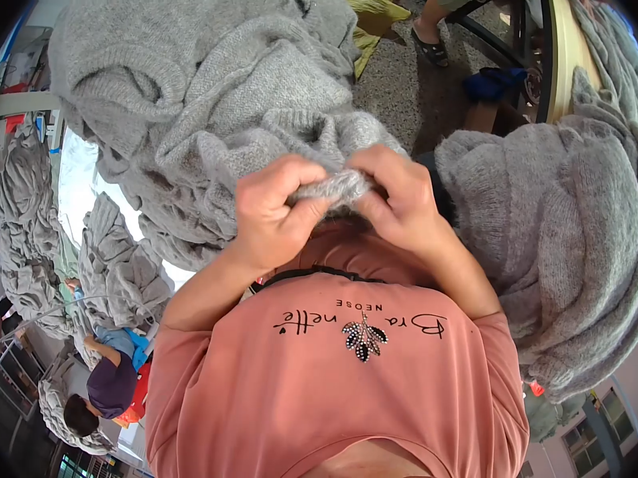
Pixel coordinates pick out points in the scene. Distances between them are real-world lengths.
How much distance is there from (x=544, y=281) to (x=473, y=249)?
0.138 meters

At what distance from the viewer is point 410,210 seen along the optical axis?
6.98 inches

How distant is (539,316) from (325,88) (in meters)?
0.473

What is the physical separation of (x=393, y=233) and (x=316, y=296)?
87 millimetres

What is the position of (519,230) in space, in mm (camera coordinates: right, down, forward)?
(268, -13, 246)

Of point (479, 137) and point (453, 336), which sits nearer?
point (453, 336)

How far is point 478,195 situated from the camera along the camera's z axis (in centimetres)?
30.1

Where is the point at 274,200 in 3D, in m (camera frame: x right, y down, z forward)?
(-0.031, -0.026, 0.166)

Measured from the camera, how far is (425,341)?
184 mm

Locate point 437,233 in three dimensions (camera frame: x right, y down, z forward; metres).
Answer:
(0.107, -0.006, 0.204)

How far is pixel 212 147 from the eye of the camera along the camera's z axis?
24.7cm

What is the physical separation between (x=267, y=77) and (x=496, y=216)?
14.65 inches

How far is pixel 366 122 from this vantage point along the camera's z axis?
0.943 feet

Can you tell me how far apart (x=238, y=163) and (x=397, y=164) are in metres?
0.155

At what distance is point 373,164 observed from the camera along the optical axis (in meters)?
0.169

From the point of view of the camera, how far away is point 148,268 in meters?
1.059

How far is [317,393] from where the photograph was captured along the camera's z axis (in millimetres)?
158

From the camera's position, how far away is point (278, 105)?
0.978ft

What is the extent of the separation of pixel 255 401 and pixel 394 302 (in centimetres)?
14.9

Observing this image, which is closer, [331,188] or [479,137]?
[331,188]
